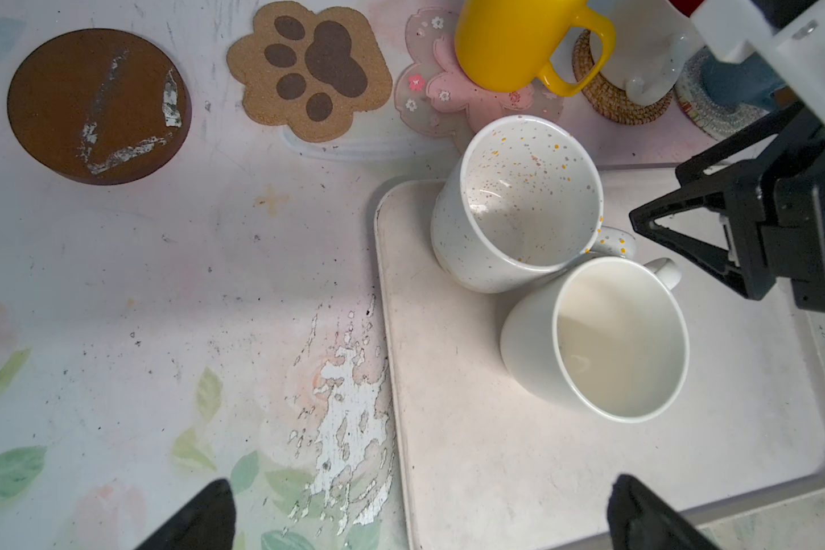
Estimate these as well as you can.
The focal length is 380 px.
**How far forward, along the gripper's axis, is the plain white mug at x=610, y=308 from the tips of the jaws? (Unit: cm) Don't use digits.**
fourteen centimetres

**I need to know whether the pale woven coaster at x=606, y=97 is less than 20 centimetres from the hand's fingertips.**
nope

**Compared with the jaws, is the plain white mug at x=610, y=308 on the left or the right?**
right

